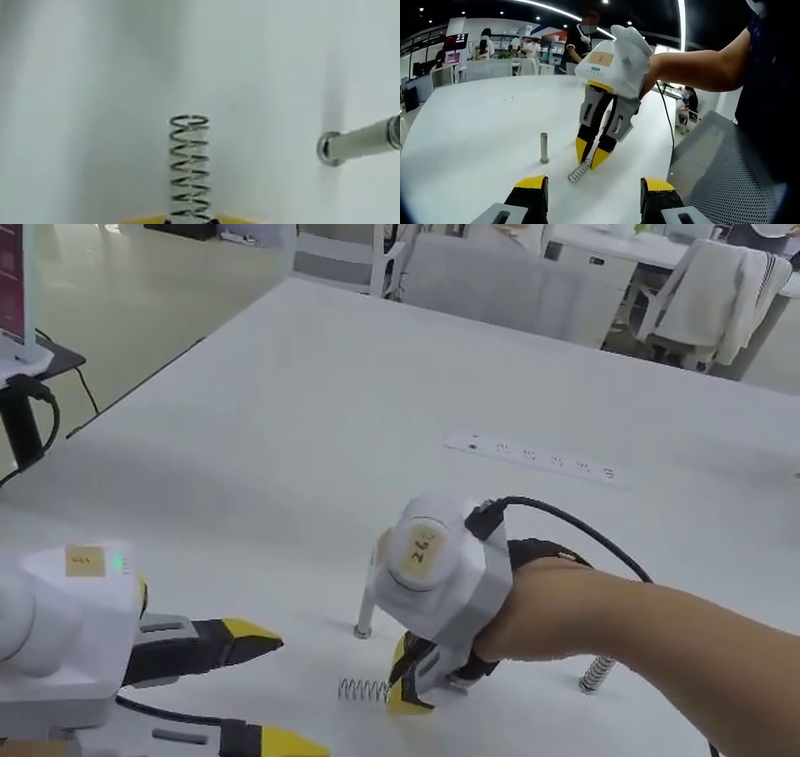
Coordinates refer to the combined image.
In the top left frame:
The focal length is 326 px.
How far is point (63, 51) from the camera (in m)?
0.16
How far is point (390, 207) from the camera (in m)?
0.13
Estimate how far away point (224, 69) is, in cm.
15.4
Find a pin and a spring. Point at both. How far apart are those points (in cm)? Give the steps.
Pin: at (367, 138), depth ~ 10.3 cm
Spring: at (190, 168), depth ~ 14.0 cm
Difference across the image ~ 6.5 cm
Depth difference = 14.0 - 10.3 = 3.7 cm
Total distance = sqrt(difference across the image**2 + depth difference**2) = sqrt(6.5**2 + 3.7**2) = 7.5 cm
